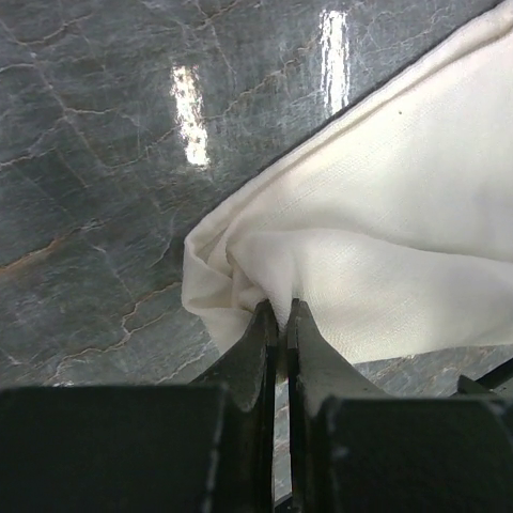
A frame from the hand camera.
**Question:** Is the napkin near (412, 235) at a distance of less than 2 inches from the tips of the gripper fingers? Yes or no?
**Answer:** no

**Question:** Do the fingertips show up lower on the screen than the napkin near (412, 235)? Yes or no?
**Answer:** yes

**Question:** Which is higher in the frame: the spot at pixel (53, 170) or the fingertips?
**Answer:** the spot at pixel (53, 170)

